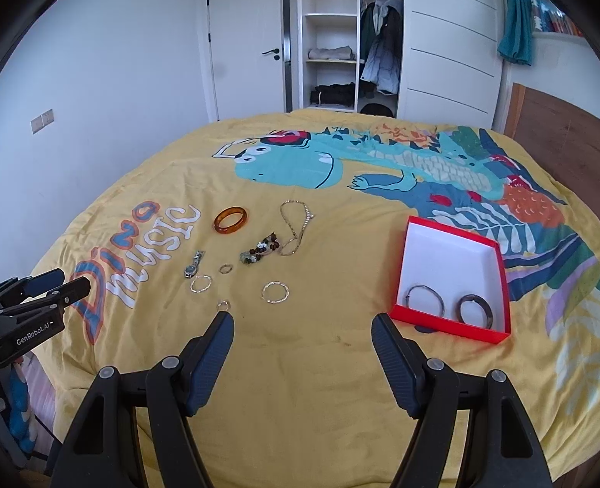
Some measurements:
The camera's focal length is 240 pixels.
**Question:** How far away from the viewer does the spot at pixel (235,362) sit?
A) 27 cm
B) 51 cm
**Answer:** A

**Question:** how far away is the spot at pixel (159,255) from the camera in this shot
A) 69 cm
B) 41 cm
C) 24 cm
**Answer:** B

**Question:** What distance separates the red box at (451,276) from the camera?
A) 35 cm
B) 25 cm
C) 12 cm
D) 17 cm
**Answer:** A

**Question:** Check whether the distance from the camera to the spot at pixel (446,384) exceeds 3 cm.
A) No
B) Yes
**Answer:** B

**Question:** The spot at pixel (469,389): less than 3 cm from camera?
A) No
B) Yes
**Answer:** A

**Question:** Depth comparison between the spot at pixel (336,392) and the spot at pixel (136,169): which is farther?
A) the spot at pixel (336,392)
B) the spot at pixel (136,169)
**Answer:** B

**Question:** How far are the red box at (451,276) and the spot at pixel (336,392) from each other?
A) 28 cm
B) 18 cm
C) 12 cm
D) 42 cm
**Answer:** A

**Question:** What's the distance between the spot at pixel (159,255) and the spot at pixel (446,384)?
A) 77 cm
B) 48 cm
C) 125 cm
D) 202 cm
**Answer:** B

